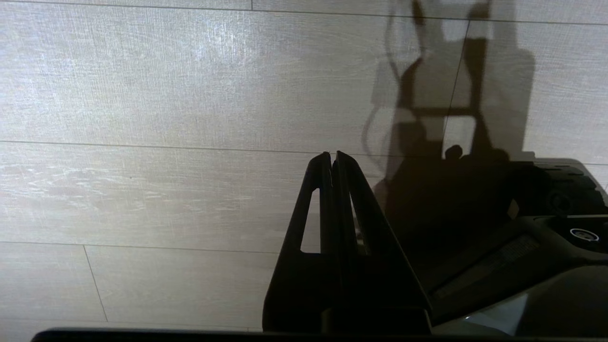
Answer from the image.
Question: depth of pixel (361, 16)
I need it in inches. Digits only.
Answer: 15.9

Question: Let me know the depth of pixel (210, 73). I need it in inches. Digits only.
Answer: 17.2

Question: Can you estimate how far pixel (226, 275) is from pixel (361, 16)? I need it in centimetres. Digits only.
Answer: 49.3

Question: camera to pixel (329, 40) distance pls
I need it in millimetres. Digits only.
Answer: 416

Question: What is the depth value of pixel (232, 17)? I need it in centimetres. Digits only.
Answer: 40.7

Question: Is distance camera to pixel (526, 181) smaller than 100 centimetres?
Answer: Yes.

